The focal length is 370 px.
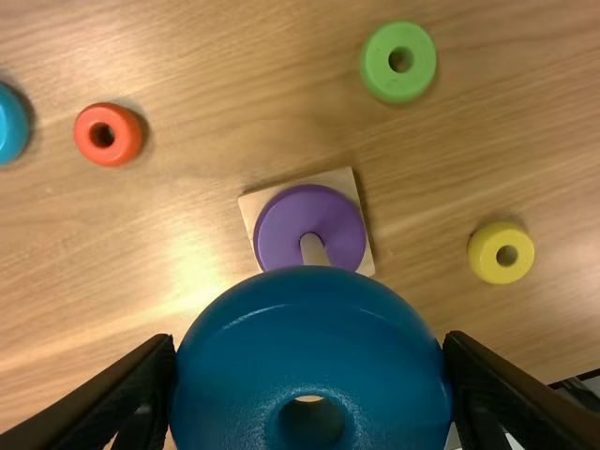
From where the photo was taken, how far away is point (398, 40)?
9.55 inches

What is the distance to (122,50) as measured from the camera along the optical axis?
25.4 cm

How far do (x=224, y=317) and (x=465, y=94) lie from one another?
0.866 ft

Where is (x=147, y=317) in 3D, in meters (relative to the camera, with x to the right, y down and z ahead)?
(-0.126, 0.076, 0.295)

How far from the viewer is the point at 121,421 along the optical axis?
6.1cm

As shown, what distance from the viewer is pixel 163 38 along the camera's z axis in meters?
0.253

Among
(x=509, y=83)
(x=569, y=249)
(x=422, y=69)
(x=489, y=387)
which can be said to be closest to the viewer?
(x=489, y=387)

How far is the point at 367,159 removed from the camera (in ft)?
0.912

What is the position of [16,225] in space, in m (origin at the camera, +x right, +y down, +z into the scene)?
(-0.217, 0.002, 0.275)

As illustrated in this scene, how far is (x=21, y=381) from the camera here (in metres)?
0.301

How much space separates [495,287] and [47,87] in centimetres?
37.6

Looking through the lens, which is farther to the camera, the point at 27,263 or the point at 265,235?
the point at 27,263

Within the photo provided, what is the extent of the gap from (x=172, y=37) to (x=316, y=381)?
25.8 cm

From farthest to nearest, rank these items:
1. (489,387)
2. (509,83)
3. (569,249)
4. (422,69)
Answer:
(569,249)
(509,83)
(422,69)
(489,387)

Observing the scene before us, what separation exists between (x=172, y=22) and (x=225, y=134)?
8.3 cm

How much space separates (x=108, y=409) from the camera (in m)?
0.060

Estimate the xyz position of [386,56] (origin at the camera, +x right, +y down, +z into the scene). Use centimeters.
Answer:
(5.6, -11.1, 24.4)

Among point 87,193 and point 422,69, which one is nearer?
point 422,69

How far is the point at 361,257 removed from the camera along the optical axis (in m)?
0.265

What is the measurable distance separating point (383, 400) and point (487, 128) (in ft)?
0.851

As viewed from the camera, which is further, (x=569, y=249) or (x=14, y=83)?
(x=569, y=249)

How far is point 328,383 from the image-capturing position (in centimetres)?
7.6

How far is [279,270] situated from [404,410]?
41mm
